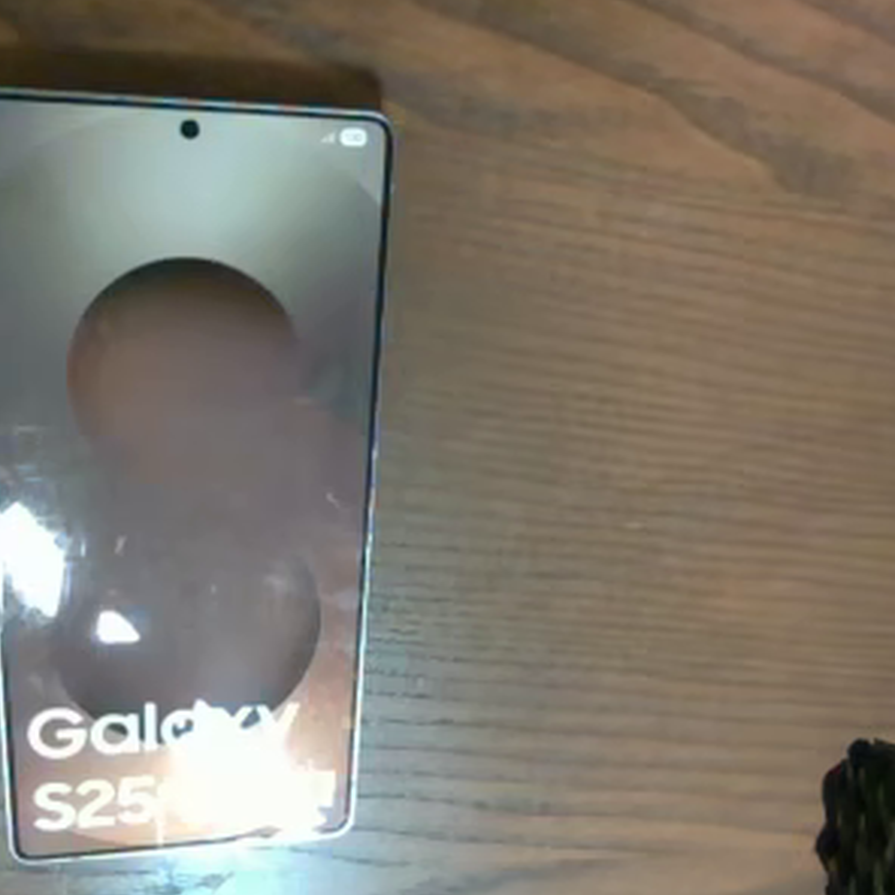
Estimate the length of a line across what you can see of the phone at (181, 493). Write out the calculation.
True size ~ 15.9 cm
Edges: (181, 101), (181, 845)
Apparent size = 845 - 101 = 744 px
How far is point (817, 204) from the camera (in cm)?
22.6
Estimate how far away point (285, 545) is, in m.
0.21
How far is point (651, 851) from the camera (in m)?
0.27
